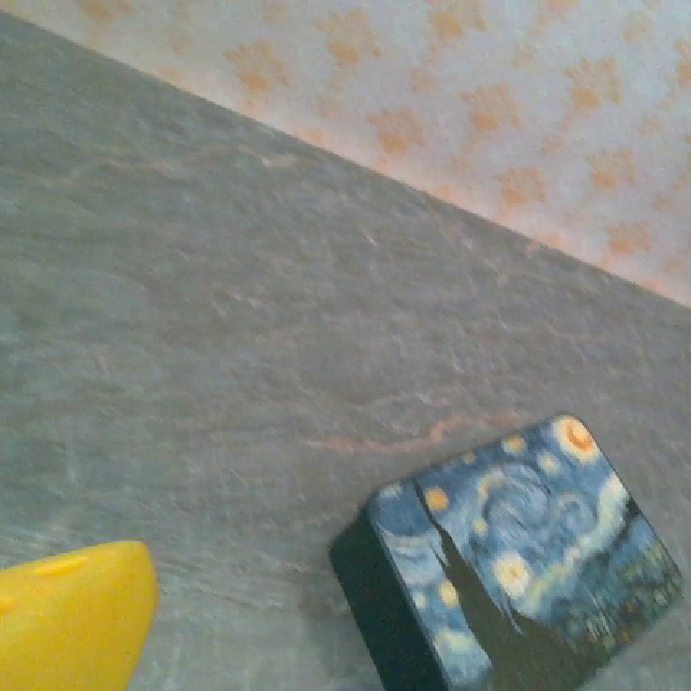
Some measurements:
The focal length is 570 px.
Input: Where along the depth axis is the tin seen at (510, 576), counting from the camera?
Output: 11.5 in
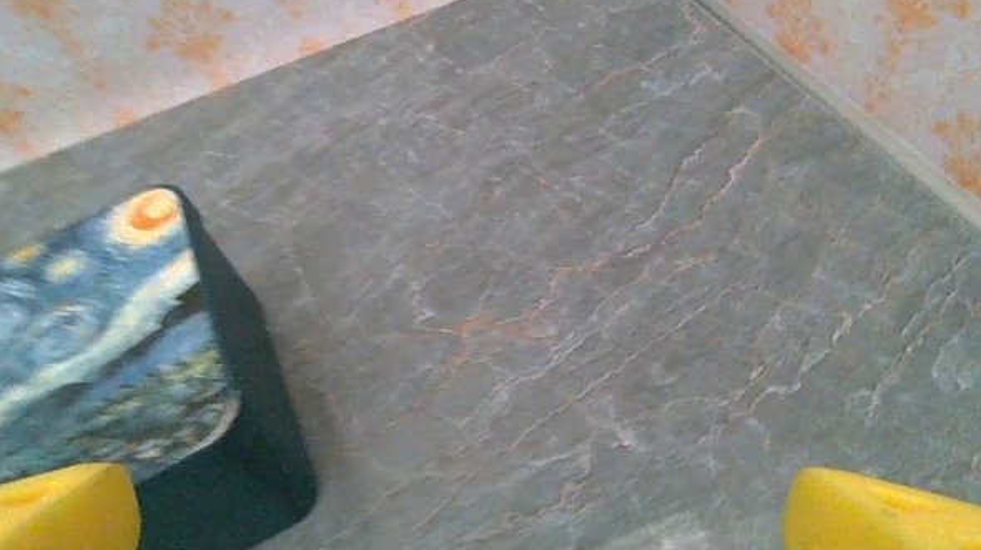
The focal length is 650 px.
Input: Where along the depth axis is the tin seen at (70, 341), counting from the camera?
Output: 8.7 in
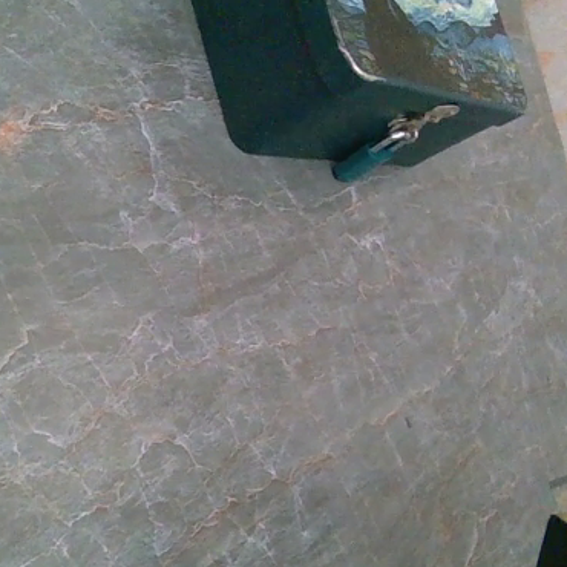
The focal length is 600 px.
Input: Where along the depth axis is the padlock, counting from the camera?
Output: 12.6 in
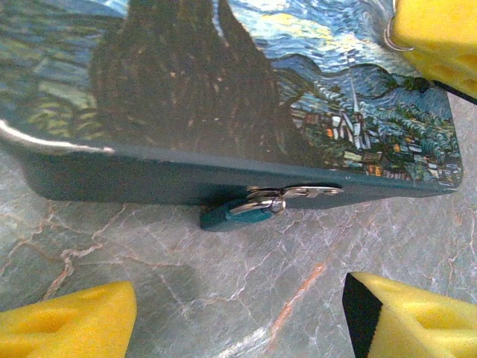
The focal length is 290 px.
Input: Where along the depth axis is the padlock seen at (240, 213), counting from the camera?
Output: 4.5 in
